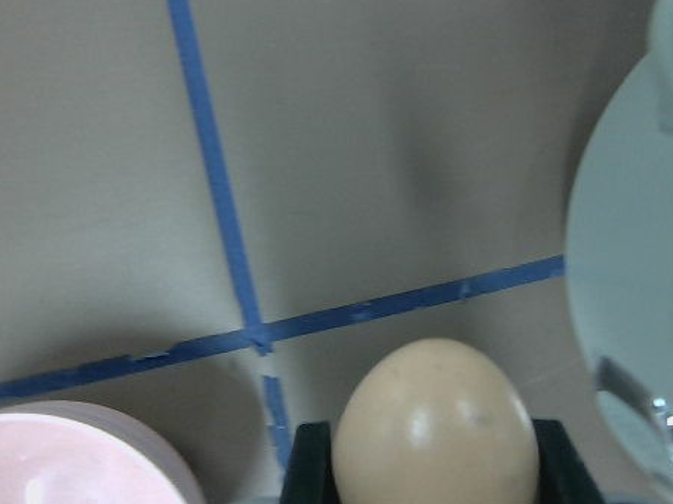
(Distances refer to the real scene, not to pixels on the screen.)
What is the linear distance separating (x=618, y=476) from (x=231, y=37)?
0.959 feet

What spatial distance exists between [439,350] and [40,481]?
0.906 ft

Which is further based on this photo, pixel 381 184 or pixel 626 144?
pixel 381 184

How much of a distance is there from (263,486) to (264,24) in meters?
0.23

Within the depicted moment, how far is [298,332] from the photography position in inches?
13.54

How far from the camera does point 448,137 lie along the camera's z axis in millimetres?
330

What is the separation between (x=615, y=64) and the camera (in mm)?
323

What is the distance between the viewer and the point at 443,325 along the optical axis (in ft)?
1.12

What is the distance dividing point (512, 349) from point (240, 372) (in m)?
0.14

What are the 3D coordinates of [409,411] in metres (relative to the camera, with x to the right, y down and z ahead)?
(0.014, 0.031, 0.136)

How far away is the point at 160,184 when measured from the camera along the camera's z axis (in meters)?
0.34

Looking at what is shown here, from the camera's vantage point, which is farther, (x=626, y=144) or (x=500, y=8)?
(x=500, y=8)

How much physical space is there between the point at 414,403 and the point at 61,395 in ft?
0.86

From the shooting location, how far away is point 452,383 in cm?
14.0

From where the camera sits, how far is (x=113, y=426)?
312 millimetres

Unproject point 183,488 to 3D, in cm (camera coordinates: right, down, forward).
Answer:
(-6.8, 10.5, 31.6)

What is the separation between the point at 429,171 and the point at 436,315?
0.235ft

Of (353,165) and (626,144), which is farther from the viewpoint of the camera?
(353,165)

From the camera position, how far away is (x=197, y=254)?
1.115 feet

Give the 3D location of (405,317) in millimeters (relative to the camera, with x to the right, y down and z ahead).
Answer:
(34, 33, 342)

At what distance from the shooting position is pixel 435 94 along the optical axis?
327mm
